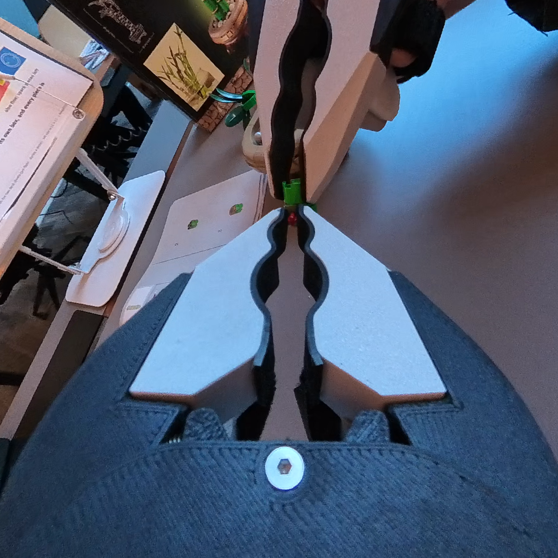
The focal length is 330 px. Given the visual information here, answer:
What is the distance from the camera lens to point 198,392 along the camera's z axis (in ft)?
0.225

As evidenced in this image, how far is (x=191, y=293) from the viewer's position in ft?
0.298

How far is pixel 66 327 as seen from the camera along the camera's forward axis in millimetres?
514

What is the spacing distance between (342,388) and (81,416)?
5.0 cm

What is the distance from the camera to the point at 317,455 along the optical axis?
5.5 cm

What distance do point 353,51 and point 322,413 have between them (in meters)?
0.202

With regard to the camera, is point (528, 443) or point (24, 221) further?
point (24, 221)

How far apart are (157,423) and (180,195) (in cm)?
43.4

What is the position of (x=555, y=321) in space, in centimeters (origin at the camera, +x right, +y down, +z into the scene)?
(13.8, 2.0, 16.0)

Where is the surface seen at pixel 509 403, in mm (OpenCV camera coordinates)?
(44, 23, 64)

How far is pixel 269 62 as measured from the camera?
14.7 centimetres

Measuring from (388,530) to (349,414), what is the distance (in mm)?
27

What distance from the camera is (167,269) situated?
393 mm

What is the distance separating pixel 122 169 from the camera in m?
1.980

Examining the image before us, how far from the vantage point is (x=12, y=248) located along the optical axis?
14.73 inches

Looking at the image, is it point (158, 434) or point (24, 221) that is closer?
point (158, 434)

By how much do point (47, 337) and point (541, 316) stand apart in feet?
2.064

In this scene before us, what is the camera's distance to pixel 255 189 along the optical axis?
0.352 metres

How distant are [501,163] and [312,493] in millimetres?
230

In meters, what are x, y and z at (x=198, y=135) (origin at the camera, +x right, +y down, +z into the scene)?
(-0.127, -0.228, 0.494)

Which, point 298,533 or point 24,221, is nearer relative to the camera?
point 298,533
